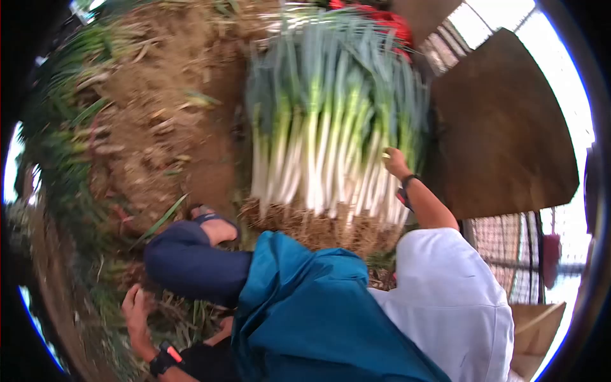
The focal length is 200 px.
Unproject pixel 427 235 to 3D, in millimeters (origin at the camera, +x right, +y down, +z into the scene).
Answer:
(213, 78, 278)

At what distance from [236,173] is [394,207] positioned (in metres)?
0.680

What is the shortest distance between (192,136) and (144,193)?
1.157 feet

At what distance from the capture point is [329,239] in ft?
2.322

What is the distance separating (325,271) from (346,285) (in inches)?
4.32

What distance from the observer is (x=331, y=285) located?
27.8 centimetres

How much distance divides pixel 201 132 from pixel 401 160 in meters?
0.869

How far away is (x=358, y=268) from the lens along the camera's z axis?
1.320 feet

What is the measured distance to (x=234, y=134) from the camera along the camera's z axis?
2.779ft

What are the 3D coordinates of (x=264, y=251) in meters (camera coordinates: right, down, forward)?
(-0.084, 0.135, 0.410)

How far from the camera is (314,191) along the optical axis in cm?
65.4

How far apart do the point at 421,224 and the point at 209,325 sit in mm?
923

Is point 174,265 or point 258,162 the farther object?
point 258,162

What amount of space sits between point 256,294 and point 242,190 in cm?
51.5

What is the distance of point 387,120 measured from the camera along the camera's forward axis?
67.9cm

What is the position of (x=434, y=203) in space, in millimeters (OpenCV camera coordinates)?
(308, 32, 381)

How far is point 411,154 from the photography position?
73.5cm

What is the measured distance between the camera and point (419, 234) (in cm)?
29.0

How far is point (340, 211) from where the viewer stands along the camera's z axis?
0.663m
